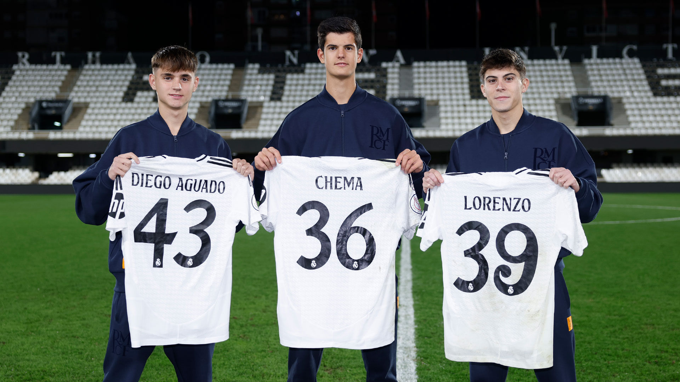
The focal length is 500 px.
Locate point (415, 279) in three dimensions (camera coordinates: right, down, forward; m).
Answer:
(0.86, 1.01, 5.65)

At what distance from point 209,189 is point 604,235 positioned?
8035 millimetres

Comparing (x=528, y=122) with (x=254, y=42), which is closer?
(x=528, y=122)

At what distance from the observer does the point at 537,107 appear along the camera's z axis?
25.1m

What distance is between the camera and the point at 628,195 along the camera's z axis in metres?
18.0

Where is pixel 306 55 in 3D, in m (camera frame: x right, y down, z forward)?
(-1.88, -7.61, 27.91)

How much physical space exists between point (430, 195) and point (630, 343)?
7.60 ft

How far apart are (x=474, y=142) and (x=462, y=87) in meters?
25.5

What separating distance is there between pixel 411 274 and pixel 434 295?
0.95m

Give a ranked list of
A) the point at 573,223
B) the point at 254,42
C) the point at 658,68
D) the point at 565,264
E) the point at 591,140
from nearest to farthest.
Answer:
1. the point at 573,223
2. the point at 565,264
3. the point at 591,140
4. the point at 658,68
5. the point at 254,42

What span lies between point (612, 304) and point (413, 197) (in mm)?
3191

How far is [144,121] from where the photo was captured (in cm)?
243

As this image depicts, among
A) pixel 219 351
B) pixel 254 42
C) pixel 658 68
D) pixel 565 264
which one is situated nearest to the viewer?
pixel 219 351

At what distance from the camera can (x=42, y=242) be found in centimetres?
805

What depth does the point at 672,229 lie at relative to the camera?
9.16 metres

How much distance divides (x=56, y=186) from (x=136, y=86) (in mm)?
8761

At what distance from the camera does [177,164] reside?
2.39 metres

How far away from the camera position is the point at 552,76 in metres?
26.8

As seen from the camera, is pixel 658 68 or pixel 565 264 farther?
pixel 658 68

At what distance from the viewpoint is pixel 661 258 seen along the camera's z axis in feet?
21.7

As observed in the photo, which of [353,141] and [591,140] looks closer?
[353,141]

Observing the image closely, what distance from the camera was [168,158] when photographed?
93.3 inches

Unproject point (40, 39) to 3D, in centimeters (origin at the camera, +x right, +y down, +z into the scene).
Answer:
(-2927, -1482, 4859)
